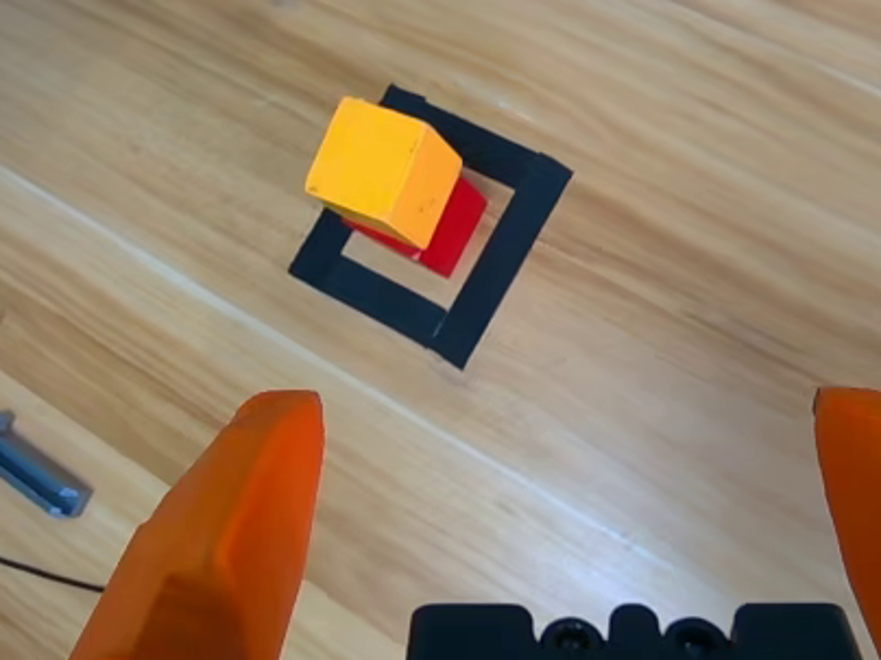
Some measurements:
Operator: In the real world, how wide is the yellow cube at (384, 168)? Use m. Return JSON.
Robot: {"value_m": 0.051}
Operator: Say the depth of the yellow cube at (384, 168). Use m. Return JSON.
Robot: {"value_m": 0.314}
